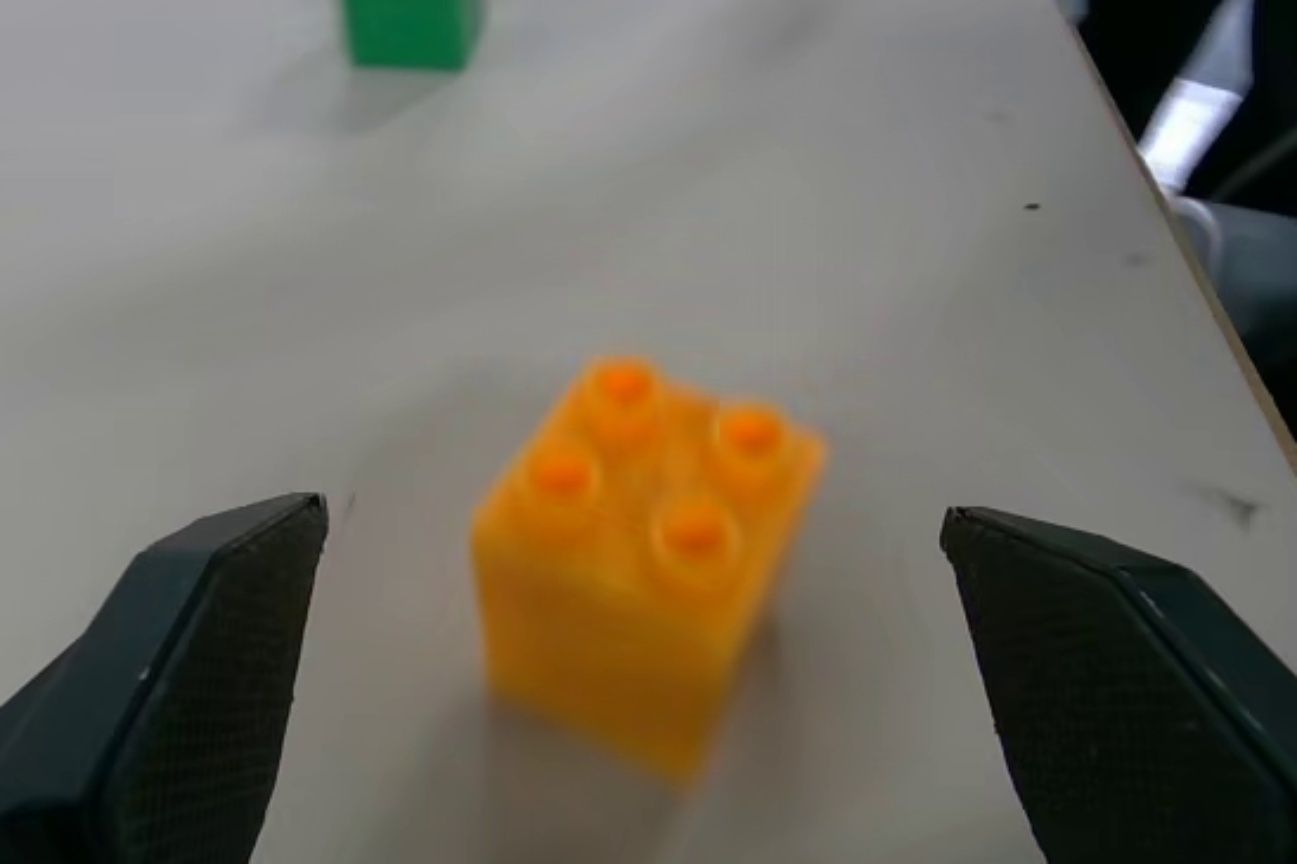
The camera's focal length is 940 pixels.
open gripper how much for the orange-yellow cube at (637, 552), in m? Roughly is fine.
roughly 0.04 m
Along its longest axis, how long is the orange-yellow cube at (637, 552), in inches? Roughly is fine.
roughly 2 in
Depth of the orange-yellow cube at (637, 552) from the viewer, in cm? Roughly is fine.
roughly 11 cm
